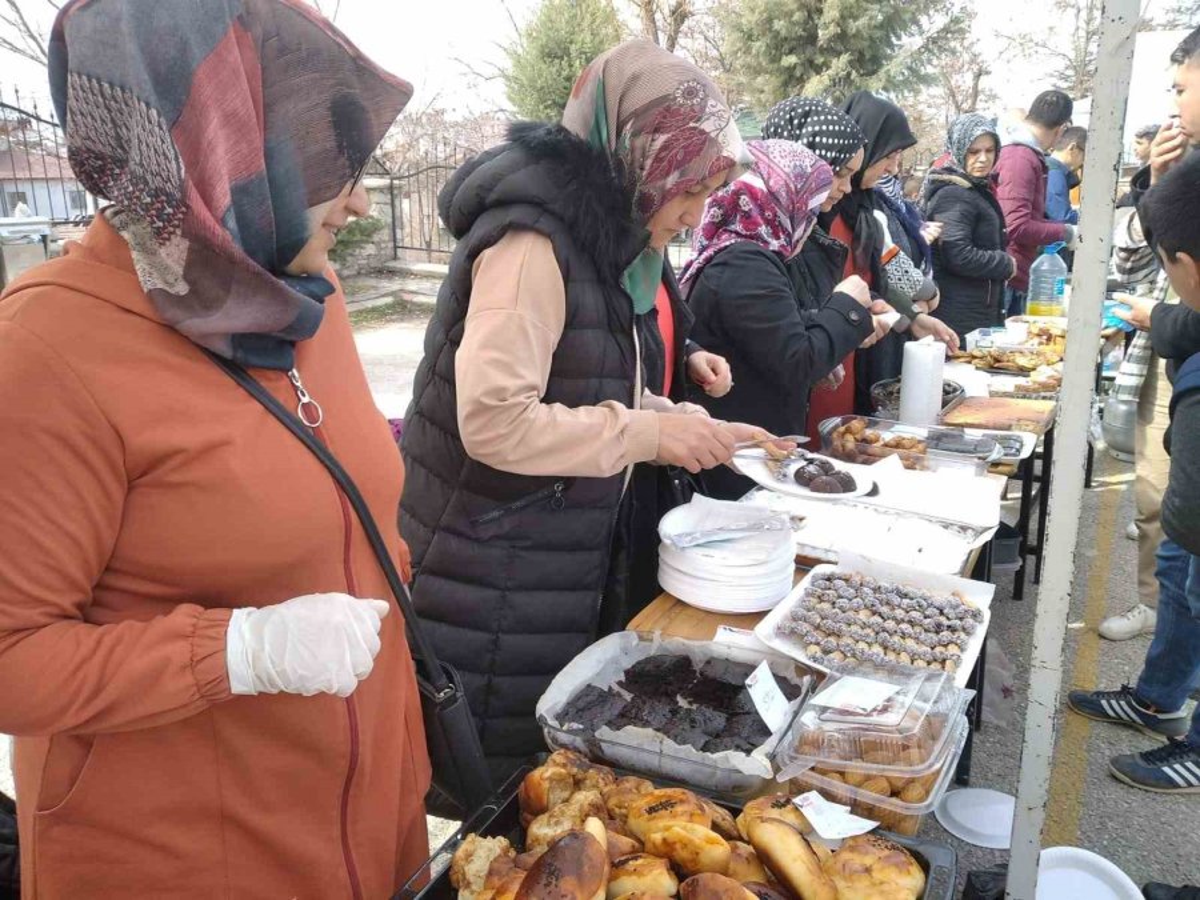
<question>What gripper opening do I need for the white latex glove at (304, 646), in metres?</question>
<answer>0.09 m</answer>
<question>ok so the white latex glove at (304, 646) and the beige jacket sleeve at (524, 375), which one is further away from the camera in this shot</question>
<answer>the beige jacket sleeve</answer>
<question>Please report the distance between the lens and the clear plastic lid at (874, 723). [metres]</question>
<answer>1.30 m</answer>
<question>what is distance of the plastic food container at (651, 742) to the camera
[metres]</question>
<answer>1.30 m</answer>
